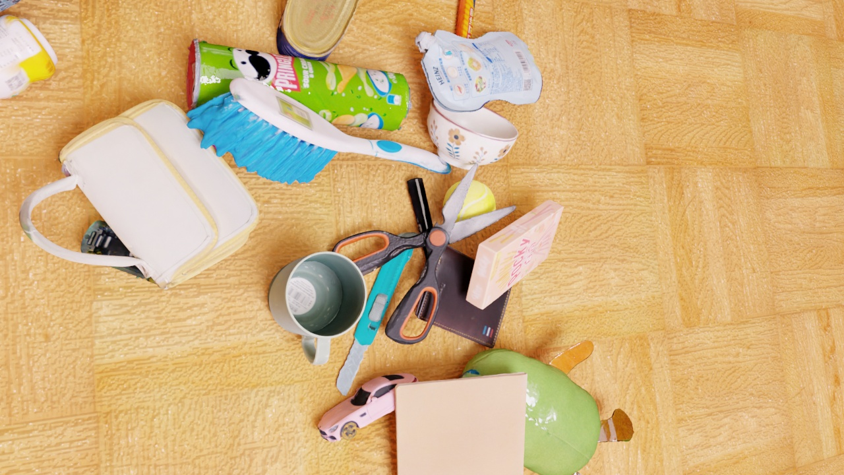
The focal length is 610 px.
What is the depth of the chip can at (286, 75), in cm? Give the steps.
Edges: (187, 73), (411, 97)
Real size across the line of sight ~ 24.7 cm
Size in the image = sqrt((411 - 187)**2 + (97 - 73)**2) = 225 px
Distance = focal length * real size / size in the image = 610 * 24.7 / 225 = 67.0 cm
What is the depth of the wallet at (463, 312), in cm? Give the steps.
Edges: (419, 303), (496, 338)
Real size across the line of sight ~ 10.5 cm
Size in the image = sqrt((496 - 419)**2 + (338 - 303)**2) = 85 px
Distance = focal length * real size / size in the image = 610 * 10.5 / 85 = 75.4 cm
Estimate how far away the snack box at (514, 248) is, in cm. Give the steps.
Edges: (468, 289), (562, 212)
Real size across the line of sight ~ 14.8 cm
Size in the image = sqrt((562 - 468)**2 + (289 - 212)**2) = 122 px
Distance = focal length * real size / size in the image = 610 * 14.8 / 122 = 74.0 cm
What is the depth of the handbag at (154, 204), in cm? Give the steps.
Edges: (33, 242), (186, 115)
Real size across the line of sight ~ 18.6 cm
Size in the image = sqrt((186 - 33)**2 + (242 - 115)**2) = 199 px
Distance = focal length * real size / size in the image = 610 * 18.6 / 199 = 57.0 cm
